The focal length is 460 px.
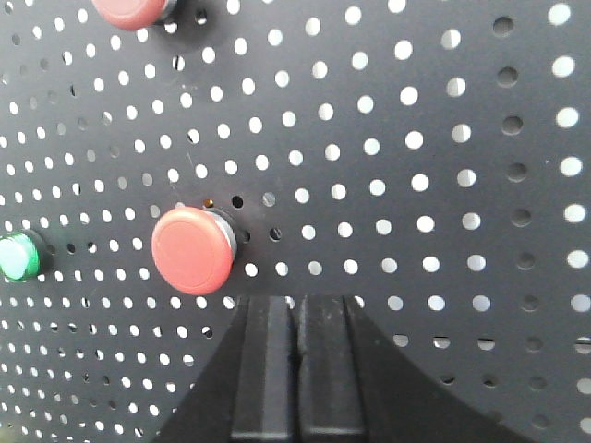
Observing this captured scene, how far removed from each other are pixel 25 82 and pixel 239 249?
6.24 inches

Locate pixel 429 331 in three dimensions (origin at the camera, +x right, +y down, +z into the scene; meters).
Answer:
(0.057, 0.053, 0.194)

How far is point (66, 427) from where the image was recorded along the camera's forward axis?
31.3 cm

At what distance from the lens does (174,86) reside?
0.721ft

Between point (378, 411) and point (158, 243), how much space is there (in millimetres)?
161

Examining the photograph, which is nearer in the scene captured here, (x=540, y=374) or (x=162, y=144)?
(x=540, y=374)

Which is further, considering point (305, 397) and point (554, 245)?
point (554, 245)

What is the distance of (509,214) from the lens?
0.17m

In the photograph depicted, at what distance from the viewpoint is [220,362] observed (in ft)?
0.28

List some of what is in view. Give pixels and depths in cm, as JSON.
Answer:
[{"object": "round red button", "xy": [192, 250], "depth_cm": 20.5}]

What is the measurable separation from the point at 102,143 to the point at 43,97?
0.05 metres

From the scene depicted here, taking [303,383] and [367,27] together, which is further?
[367,27]

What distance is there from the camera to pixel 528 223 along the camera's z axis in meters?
0.17

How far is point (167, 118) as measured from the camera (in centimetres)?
22.5

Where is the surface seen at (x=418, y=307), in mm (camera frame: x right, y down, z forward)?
(52, 43, 193)

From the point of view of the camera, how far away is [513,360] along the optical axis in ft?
0.60

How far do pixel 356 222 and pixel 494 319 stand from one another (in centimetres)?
6.6

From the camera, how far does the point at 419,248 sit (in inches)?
7.41
